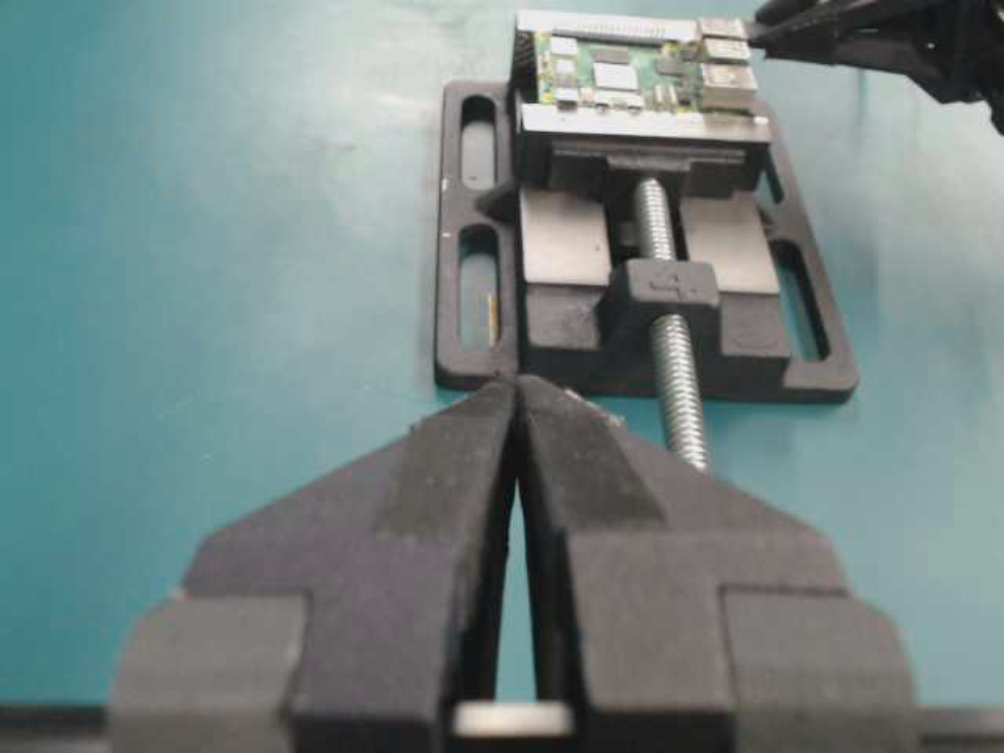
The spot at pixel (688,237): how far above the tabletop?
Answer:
0.033 meters
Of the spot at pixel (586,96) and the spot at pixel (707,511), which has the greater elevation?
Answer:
The spot at pixel (707,511)
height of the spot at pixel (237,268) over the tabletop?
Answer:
0.000 meters
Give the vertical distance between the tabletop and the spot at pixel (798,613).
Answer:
0.240 meters
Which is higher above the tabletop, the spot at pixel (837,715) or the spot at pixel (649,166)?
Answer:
The spot at pixel (837,715)
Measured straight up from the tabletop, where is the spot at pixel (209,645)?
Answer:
0.238 meters
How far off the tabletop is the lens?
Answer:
0.295 meters
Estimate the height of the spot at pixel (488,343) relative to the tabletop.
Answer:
0.000 meters
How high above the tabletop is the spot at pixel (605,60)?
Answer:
0.057 meters
